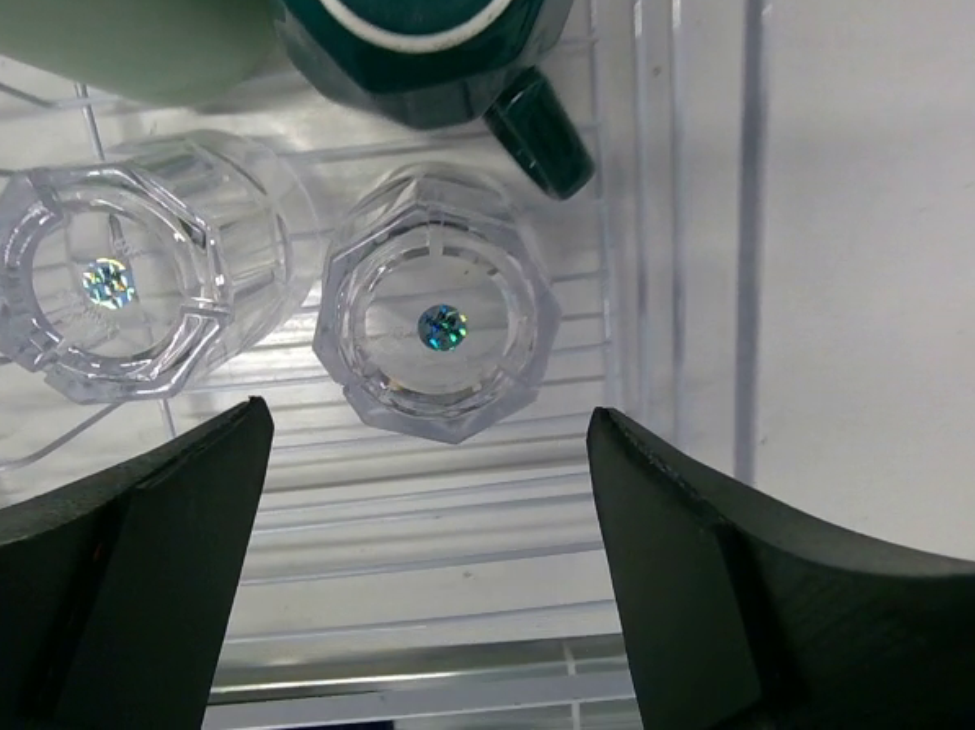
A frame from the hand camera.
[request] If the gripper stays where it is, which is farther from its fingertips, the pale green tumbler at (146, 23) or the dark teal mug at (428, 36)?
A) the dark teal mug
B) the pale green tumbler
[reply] B
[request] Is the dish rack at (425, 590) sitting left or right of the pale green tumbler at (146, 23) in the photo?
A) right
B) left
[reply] A
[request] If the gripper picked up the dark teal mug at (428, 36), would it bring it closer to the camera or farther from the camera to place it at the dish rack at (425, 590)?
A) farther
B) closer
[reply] A
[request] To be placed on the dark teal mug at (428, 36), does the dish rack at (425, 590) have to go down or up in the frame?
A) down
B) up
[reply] B
